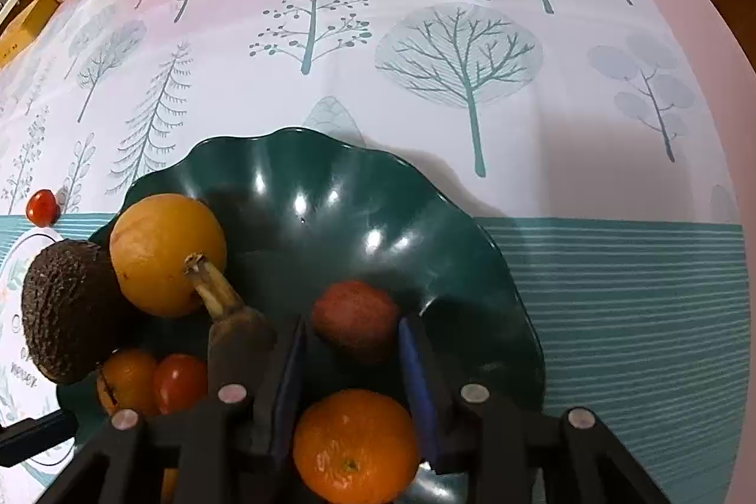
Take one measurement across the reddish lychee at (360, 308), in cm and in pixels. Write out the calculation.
Real span ≈ 2.4 cm
Opposite edges: (340, 348), (372, 286)
Apparent span = √((372 − 340)² + (348 − 286)²) = 70 px
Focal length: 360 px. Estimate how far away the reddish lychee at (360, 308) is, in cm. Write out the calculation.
Distance from the camera = focal length × real span / apparent span = 360 × 2.4 / 70 = 12.3 cm
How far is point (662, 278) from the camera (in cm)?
12.4
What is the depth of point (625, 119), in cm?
15.1
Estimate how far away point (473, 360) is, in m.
0.121
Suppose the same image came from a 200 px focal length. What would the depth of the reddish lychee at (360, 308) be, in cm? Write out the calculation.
Distance from the camera = focal length × real span / apparent span = 200 × 2.4 / 70 = 6.9 cm
